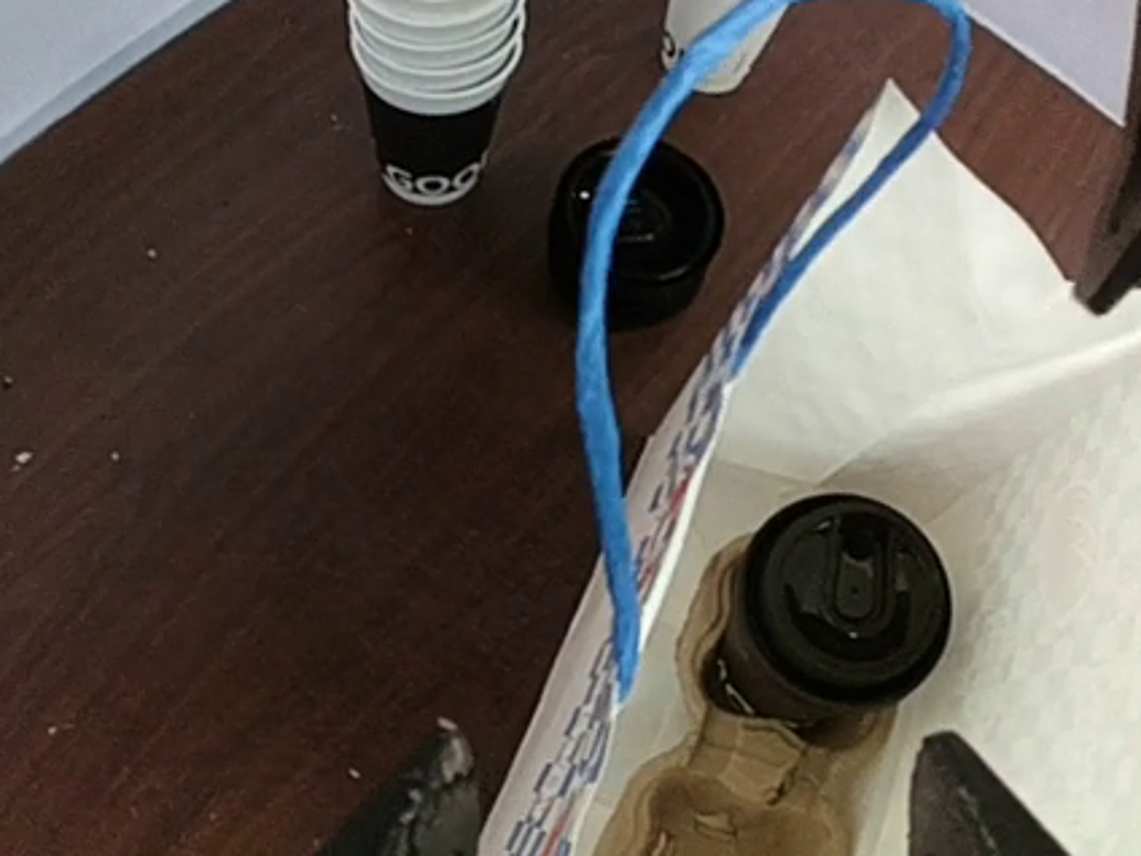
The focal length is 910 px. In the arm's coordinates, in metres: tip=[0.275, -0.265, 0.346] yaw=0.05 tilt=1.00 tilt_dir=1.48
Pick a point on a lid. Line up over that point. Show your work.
Lid: pixel (851, 607)
Spot straight below the gripper: (534, 803)
Gap right in the image ≈ 0.106 m
Gap up in the image ≈ 0.074 m
Image right, in the arm's axes = (cos(yaw), sin(yaw)) = (cos(0.05), sin(0.05)) = (0.999, 0.050)
Image up, in the arm's axes = (-sin(yaw), cos(yaw)) = (-0.050, 0.999)
Move = gap right × image right + gap up × image up = 0.106 × (0.999, 0.050) + 0.074 × (-0.050, 0.999) = (0.102, 0.079) m
Goal = tip + move = (0.275, -0.265) + (0.102, 0.079) = (0.377, -0.186) m
Distance to move = √(0.102² + 0.079²) = 0.129 m
Lined up before moving (within 0.02 m)? 0.129 ≥ 0.02, so no
